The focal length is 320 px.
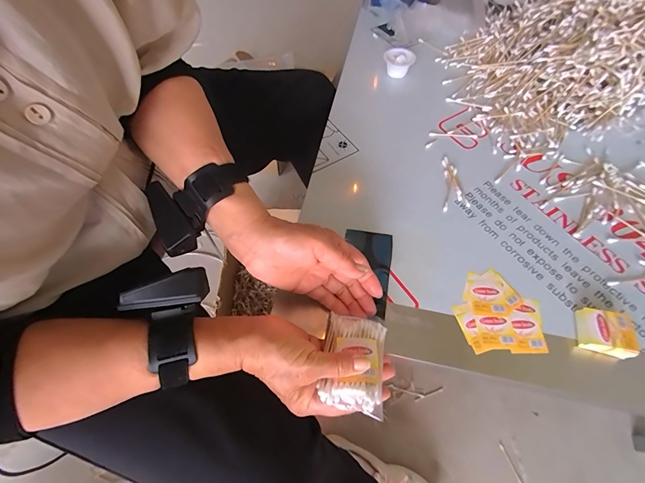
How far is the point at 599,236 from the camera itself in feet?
1.34

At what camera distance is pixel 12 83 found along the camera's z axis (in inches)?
6.80

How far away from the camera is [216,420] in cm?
28.2

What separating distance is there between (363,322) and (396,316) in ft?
0.16

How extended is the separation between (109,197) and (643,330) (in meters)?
0.56

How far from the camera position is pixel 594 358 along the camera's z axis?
0.34m

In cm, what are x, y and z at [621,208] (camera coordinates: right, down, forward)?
(40.0, -4.4, 43.1)

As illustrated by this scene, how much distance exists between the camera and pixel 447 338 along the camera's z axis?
0.34 metres

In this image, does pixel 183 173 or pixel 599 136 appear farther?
pixel 599 136

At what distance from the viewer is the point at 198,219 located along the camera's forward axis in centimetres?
30.4

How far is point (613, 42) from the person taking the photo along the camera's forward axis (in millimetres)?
453

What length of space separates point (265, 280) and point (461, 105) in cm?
44.9

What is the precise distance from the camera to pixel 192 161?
29.5 cm

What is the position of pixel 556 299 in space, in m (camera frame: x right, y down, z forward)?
(0.267, 0.066, 0.368)

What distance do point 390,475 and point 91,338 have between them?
575 millimetres

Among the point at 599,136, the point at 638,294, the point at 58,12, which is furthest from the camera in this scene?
the point at 599,136

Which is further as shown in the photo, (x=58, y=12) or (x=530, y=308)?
(x=530, y=308)

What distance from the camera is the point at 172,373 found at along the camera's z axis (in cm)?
25.8

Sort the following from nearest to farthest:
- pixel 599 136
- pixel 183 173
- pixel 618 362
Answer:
pixel 183 173 → pixel 618 362 → pixel 599 136

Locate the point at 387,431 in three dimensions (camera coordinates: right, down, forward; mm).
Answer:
(140, 410, 693)

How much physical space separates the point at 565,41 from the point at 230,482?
0.73 metres

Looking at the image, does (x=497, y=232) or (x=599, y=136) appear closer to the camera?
(x=497, y=232)

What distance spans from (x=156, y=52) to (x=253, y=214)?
0.501ft
